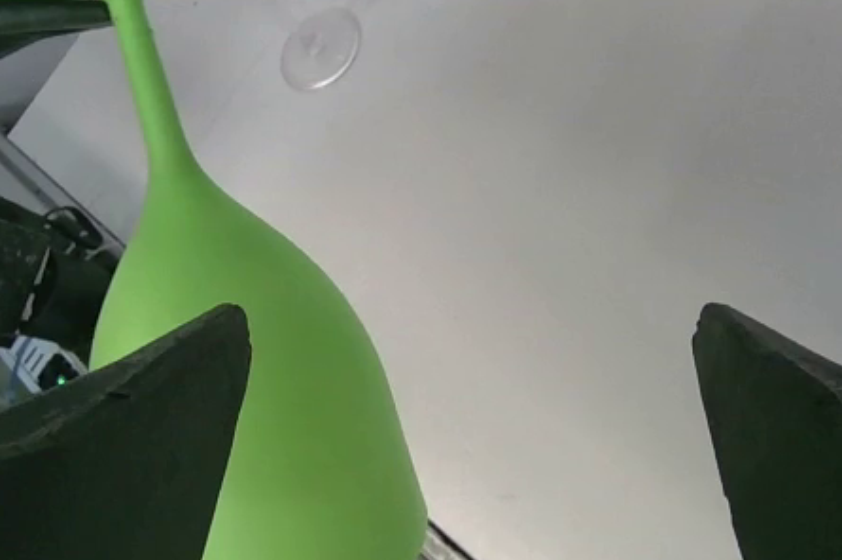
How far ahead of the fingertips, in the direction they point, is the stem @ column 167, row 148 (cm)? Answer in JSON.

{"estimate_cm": 4.8}

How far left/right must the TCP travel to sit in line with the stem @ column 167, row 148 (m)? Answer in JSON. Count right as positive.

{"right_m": -0.073}

